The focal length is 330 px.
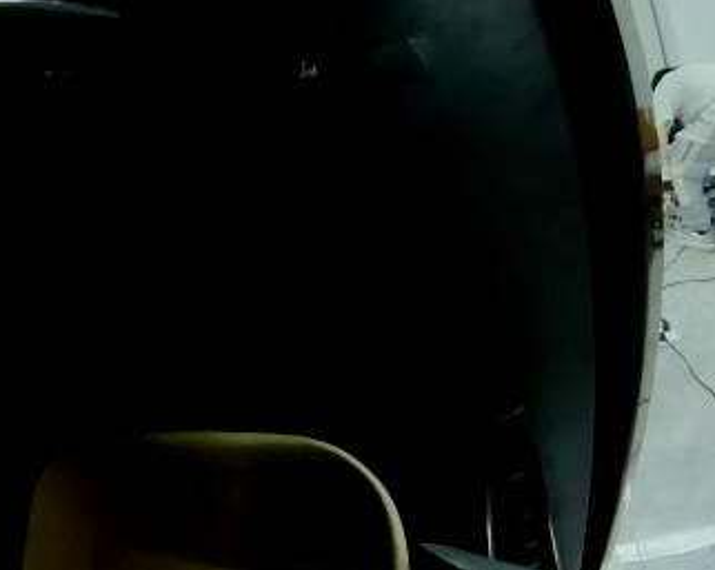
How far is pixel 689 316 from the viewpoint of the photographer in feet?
3.20

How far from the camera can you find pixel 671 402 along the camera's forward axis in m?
0.71

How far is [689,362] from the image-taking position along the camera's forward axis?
79.8 cm

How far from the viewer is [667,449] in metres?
0.60

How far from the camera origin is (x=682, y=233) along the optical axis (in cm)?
152.6

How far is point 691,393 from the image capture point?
697mm
